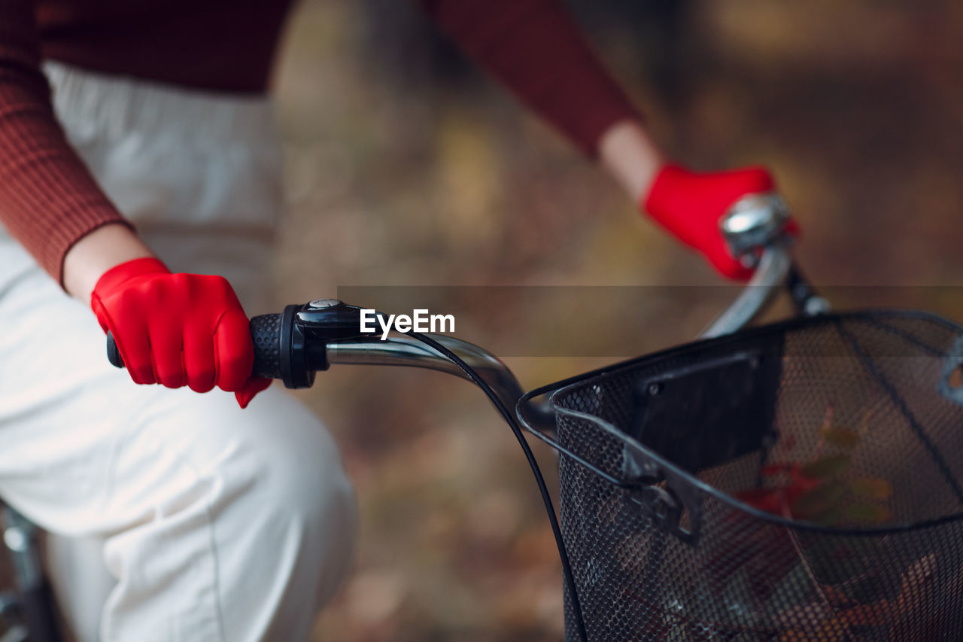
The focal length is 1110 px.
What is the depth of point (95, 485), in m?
0.820
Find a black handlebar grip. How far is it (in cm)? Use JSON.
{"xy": [257, 336], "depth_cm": 70.3}
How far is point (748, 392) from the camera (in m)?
0.831
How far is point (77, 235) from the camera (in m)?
0.761
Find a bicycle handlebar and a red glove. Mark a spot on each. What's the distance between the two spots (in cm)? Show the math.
Bicycle handlebar: at (347, 344), depth ≈ 71.1 cm
Red glove: at (177, 328), depth ≈ 70.1 cm
Gap across the image ≈ 10.7 cm
Depth gap = 71.1 - 70.1 = 1.0 cm
Straight-line distance = √(gap across the image² + depth gap²) = √(10.7² + 1.0²) = 10.7 cm
